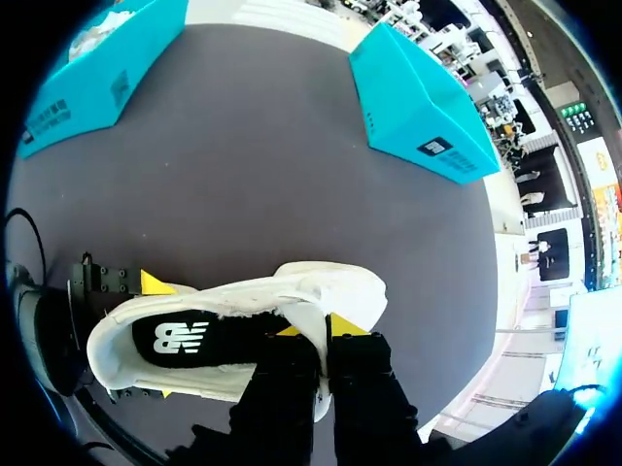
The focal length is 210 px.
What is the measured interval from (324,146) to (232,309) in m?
0.244

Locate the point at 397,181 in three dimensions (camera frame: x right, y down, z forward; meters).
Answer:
(0.131, -0.103, 0.338)

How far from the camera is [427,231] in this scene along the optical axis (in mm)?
359

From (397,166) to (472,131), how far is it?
1.170 feet

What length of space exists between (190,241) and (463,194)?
2.048 ft

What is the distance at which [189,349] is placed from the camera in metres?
0.134

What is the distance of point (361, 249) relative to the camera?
279 mm

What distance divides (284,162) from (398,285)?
9.78 inches

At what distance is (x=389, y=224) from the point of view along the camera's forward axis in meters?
0.311

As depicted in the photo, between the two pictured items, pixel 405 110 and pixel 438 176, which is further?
pixel 438 176

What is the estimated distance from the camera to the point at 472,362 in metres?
0.434

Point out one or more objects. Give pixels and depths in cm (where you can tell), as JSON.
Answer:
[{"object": "black insole", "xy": [193, 341], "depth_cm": 13.9}, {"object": "tongue", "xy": [324, 335]}]

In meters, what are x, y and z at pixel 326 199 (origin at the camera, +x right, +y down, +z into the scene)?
(0.002, -0.051, 0.264)

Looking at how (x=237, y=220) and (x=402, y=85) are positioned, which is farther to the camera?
(x=402, y=85)

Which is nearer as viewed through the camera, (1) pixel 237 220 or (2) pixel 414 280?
(1) pixel 237 220

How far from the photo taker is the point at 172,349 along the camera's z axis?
0.125 metres

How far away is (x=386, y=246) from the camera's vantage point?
0.302m

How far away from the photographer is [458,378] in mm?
386
